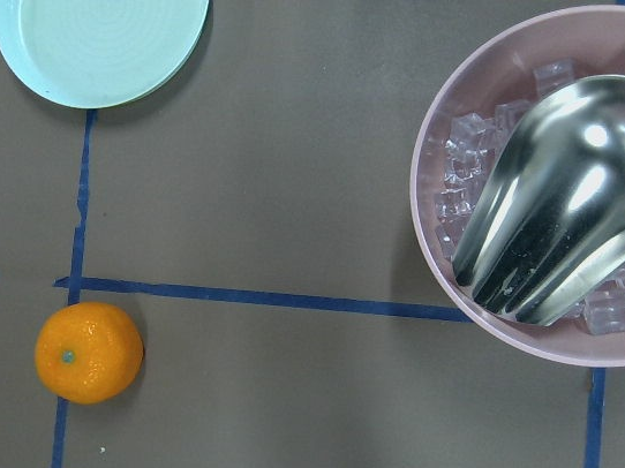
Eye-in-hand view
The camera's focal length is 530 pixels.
Query: How wide is the orange near (88, 345), for grasping purposes?
Result: About 7.4 cm
Query: Compare the depth of the scoop near (570, 204) and the orange near (88, 345); which is closer to the camera?
Result: The scoop
Query: I'd like to know the distance between the plate near (80, 52) and the orange near (88, 345).
Result: About 24.5 cm
